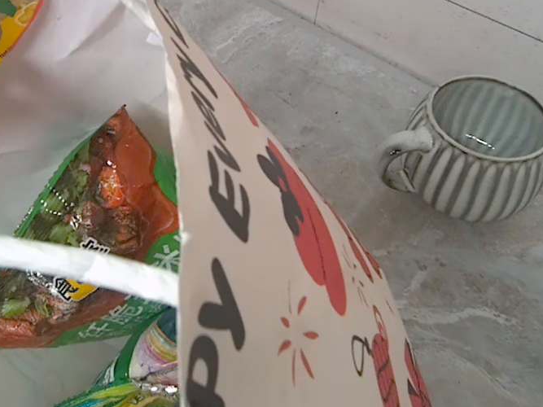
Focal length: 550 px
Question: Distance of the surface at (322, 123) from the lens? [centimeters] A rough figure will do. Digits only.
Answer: 52

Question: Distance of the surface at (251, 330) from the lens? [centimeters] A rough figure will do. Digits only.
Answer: 10

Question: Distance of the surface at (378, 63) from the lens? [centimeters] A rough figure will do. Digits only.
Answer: 57

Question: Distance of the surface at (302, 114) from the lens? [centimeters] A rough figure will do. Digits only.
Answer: 52

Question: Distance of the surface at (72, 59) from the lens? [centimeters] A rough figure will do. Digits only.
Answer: 23

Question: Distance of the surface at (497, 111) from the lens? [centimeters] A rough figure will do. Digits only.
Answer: 47

